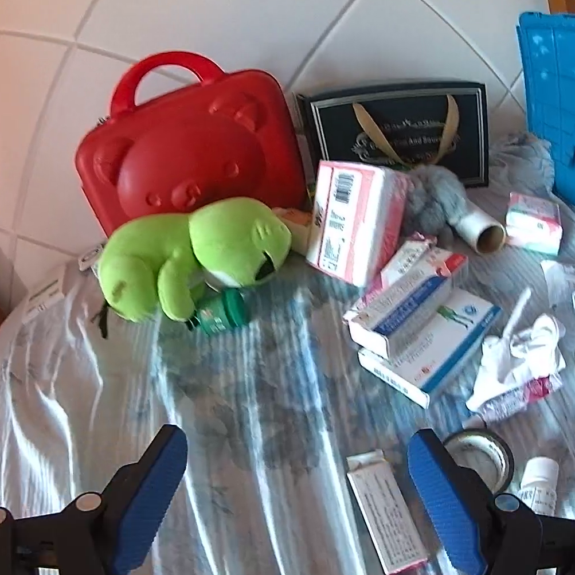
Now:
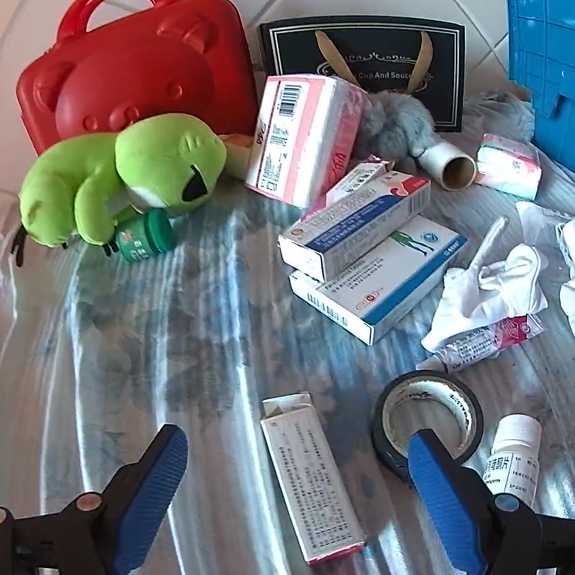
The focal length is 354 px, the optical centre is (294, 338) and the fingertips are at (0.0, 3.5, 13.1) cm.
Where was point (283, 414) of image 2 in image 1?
[364, 468]
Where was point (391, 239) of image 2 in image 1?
[438, 315]
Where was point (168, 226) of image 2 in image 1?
[242, 302]
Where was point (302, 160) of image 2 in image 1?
[358, 244]
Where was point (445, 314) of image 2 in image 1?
[484, 380]
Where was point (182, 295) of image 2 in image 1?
[264, 368]
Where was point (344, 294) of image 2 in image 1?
[405, 368]
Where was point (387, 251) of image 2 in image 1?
[436, 326]
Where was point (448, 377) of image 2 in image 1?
[487, 431]
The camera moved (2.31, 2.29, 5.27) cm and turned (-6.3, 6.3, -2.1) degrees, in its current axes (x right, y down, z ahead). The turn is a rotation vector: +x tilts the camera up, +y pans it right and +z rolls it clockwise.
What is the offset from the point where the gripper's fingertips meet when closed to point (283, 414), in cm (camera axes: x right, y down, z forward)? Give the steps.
Same point in image 1: (364, 468)
Lens distortion: too large to triangulate
Depth ≈ 16.8 cm
Right of the camera = (x - centre x) · depth / focal length = (283 - 294) · 16.8 / 354 = -0.5 cm
Down from the camera = (y - centre y) · depth / focal length = (414 - 338) · 16.8 / 354 = 3.6 cm
Offset = (right, down, depth) - fingertips = (-0.5, 3.6, 16.8) - (0.0, 3.5, 13.1) = (-0.5, 0.1, 3.7) cm
Would the fingertips close on that exact spot? no
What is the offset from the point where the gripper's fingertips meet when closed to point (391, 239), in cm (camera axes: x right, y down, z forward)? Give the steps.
Same point in image 1: (438, 315)
Lens distortion: too large to triangulate
Depth ≈ 23.9 cm
Right of the camera ≈ 6.9 cm
Down from the camera ≈ -7.0 cm
Offset = (right, down, depth) - fingertips = (6.9, -7.0, 23.9) - (0.0, 3.5, 13.1) = (6.9, -10.5, 10.8) cm
Would the fingertips close on that exact spot? no
